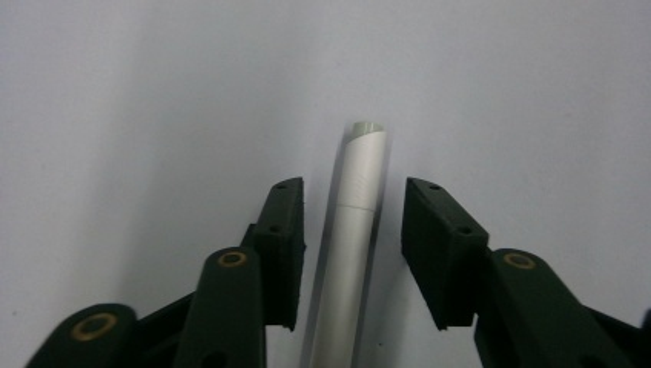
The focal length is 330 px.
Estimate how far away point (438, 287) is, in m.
0.074
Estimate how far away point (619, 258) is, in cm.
10.9
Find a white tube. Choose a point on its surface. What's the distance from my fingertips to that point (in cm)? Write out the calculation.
Where the fingertips would meet: at (355, 203), depth ~ 11.2 cm
White tube: at (333, 347), depth ~ 9.4 cm
Forward = object depth - fingertip depth = 9.4 - 11.2 = -1.8 cm
Right of the fingertips ~ -0.8 cm
Down from the fingertips ~ 4.0 cm
Distance = sqrt(forward**2 + right**2 + down**2) = sqrt((-1.8)**2 + (-0.8)**2 + 4.0**2) = 4.5 cm
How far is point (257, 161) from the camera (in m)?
0.116
